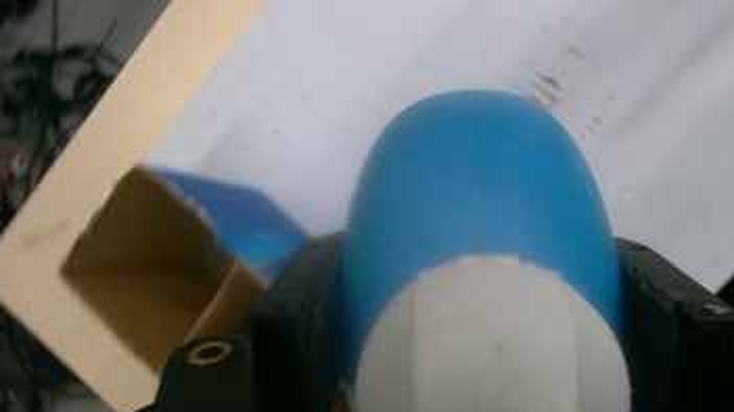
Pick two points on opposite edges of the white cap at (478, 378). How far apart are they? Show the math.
Real size ≈ 4.0 cm
Edges: (358, 378), (626, 378)
Apparent size = 626 - 358 = 268 px
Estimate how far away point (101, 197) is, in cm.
49.2
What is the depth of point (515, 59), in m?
0.418
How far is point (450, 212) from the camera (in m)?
0.078
